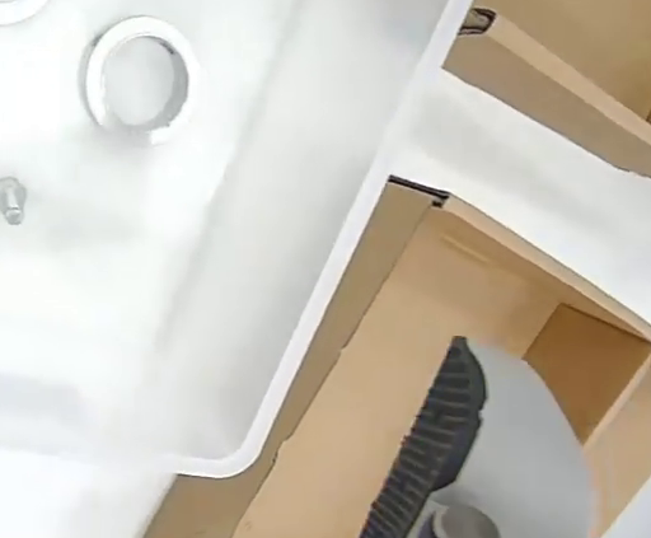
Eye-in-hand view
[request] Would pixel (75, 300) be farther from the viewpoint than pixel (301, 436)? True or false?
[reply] False.
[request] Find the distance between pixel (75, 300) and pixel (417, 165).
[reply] About 19.5cm.
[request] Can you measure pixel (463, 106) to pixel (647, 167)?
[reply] About 11.6cm.
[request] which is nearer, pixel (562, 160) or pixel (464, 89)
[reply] Pixel (464, 89).
